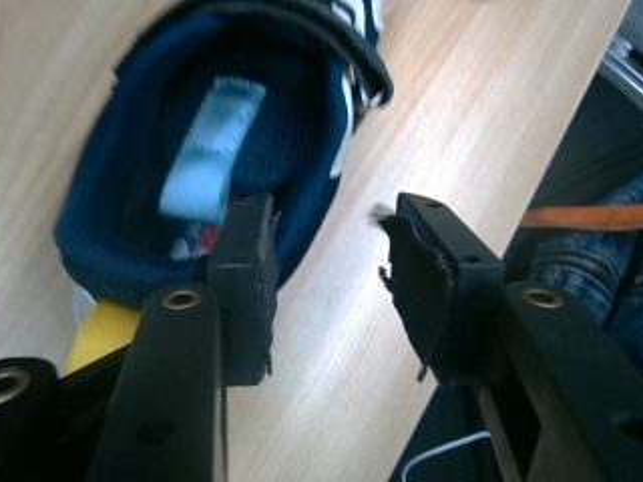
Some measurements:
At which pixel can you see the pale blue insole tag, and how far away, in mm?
x=211, y=151, 141 mm
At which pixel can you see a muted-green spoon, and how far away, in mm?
not visible
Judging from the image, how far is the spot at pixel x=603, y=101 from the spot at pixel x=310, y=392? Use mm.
333
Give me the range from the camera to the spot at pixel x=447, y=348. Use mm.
84
